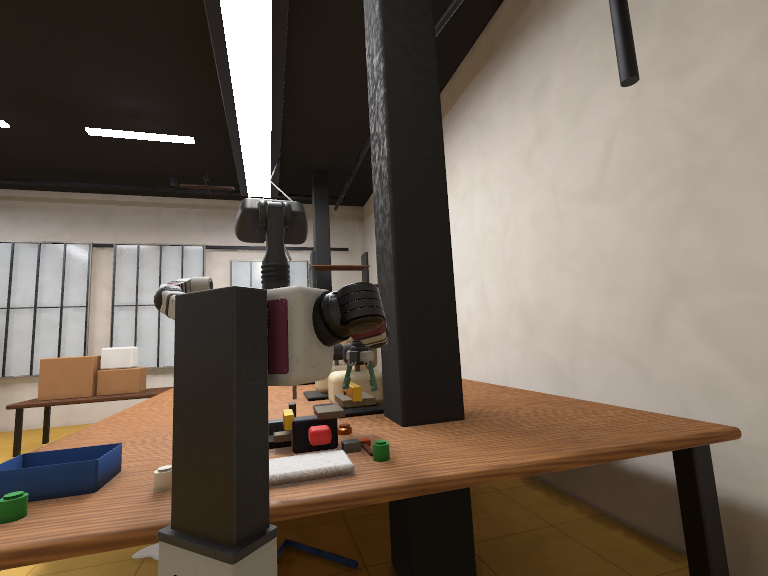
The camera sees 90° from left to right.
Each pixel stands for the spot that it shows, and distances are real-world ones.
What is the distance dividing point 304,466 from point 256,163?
537.0cm

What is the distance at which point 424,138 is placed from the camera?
6.947 feet

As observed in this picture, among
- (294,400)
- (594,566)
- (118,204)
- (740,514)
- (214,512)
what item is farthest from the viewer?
(118,204)

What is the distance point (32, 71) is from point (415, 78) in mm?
4492

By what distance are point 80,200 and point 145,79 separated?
4.240 metres

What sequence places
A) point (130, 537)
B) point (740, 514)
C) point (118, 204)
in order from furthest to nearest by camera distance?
1. point (118, 204)
2. point (740, 514)
3. point (130, 537)

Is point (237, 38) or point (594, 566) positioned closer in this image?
point (594, 566)

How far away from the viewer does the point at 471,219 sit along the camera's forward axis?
412.3cm

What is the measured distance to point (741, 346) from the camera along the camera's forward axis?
1.777 metres

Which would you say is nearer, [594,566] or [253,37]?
[594,566]

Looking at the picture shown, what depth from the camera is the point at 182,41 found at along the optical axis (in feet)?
12.445

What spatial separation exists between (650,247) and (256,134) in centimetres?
453.3

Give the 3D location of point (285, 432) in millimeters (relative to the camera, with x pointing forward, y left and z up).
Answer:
(1576, 402, -589)

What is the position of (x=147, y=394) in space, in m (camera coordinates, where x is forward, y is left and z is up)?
(5.180, 3.171, -1.428)

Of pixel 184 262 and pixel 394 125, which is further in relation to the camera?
pixel 184 262

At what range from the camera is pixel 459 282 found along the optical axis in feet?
14.436

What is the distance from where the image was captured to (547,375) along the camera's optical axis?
9.917 feet

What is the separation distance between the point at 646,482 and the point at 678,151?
1.857 meters

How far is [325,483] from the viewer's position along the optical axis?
1178 mm

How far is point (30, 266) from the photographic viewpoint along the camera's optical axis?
6761 millimetres

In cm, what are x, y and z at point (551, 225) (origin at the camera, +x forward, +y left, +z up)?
(295.9, -128.3, 47.9)

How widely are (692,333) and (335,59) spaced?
403.7cm

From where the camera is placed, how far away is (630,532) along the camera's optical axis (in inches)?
89.82
